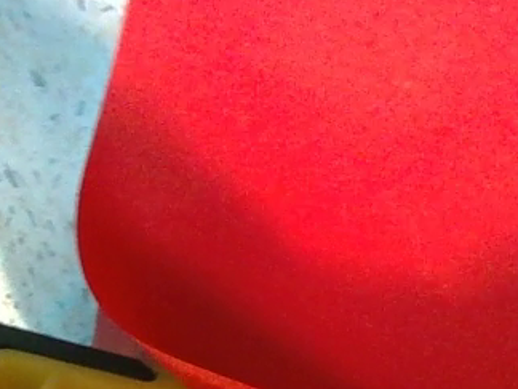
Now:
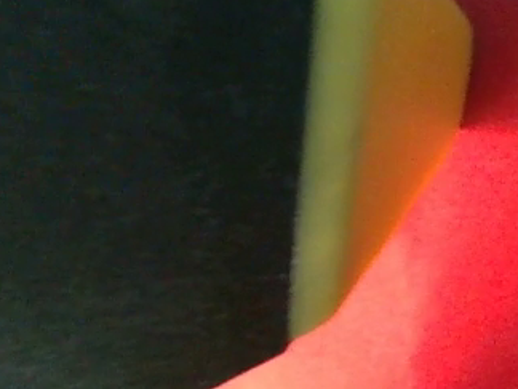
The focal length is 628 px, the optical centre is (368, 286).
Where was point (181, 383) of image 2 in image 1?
moved
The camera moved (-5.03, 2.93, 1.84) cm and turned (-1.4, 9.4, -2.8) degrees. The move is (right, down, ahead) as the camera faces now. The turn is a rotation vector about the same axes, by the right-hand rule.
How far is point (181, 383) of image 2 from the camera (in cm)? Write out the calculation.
Same point in image 1: it moved, so can't triangulate
Estimated depth ≈ 5.2 cm
